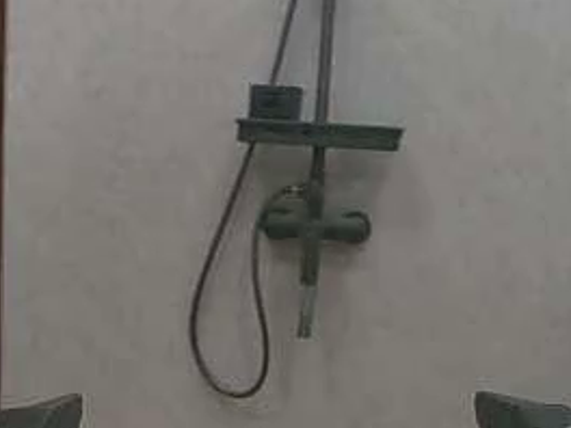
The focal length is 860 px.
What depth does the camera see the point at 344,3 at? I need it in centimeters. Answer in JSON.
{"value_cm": 156.4}

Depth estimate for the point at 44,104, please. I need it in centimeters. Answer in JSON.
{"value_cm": 163.2}

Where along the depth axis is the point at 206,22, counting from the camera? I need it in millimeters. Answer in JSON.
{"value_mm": 1590}

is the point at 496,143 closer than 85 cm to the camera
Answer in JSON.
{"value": false}

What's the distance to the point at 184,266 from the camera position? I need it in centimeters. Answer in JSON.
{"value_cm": 163.3}

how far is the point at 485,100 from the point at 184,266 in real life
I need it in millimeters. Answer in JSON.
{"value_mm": 635}

